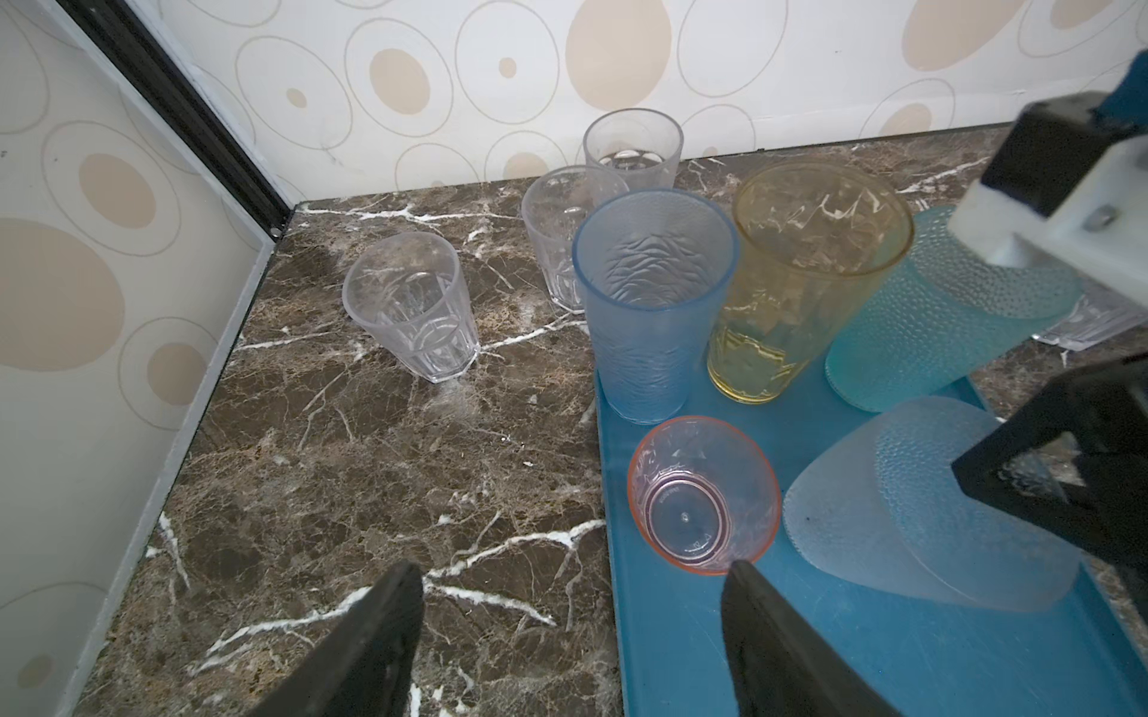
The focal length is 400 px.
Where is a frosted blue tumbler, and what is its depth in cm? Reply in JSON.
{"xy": [655, 242], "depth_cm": 23.6}
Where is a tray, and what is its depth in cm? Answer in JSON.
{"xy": [946, 658], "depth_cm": 22.1}
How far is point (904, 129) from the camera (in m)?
0.47
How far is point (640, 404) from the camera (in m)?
0.27
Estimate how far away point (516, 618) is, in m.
0.26
